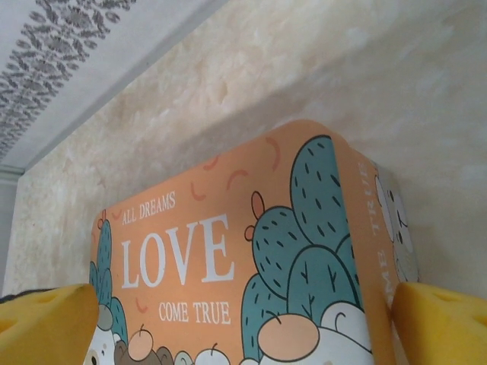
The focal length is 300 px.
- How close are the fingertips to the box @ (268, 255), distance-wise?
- 0.6 inches
